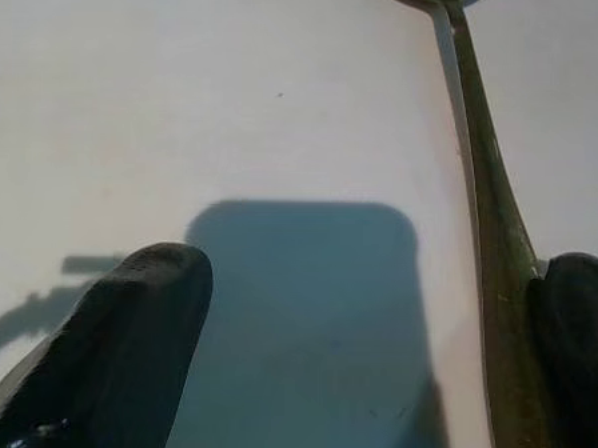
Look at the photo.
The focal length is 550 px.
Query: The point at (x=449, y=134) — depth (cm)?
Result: About 12.8 centimetres.
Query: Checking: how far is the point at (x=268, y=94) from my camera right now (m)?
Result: About 0.140 metres.
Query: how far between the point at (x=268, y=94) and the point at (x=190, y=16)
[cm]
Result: About 4.0 centimetres.
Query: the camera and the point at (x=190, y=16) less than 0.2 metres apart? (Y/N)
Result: Y.
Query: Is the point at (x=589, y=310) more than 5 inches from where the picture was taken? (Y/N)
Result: N.
